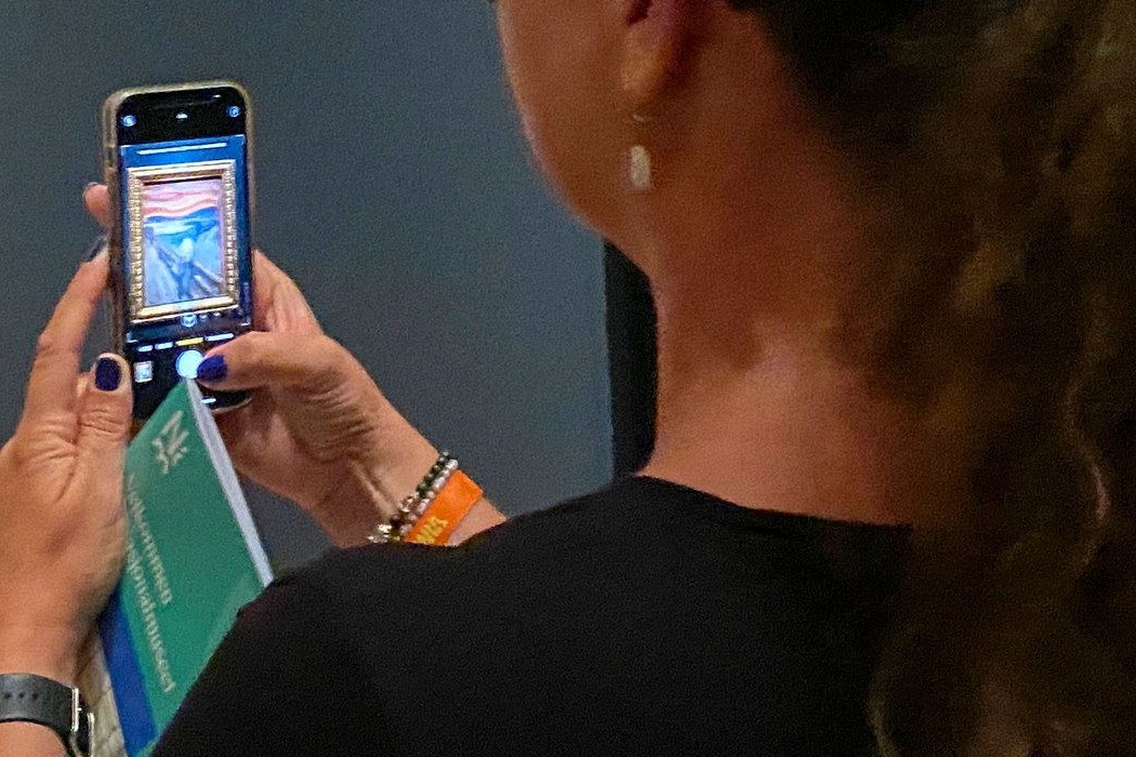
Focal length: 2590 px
Find the distance between the smartphone and the camera. Report lengths in mm. -> 1197
Distance from the green brochure at [167, 598] to the smartphone at [180, 228] in mm? -> 273
Need the farther of the green brochure and pixel [1027, 619] from the camera. -> green brochure
depth of pixel [1034, 116]
Report lengths in mm. -> 720
how far between pixel [1034, 116] and pixel [1027, 619]
Report lengths in mm. -> 138
Need depth of pixel [647, 572] from the camera. Report lengths in mm. -> 717
